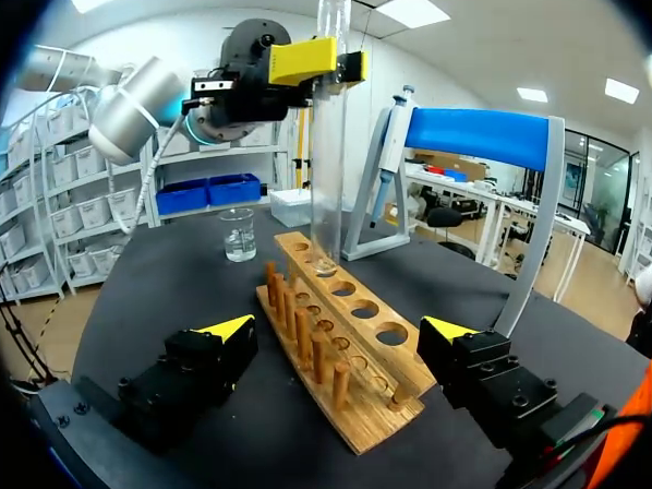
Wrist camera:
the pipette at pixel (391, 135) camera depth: 292 mm.
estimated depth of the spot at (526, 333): 204 mm.
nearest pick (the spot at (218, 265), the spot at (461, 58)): The spot at (218, 265).
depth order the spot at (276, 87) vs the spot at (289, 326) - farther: The spot at (289, 326).
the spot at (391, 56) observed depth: 2333 mm.
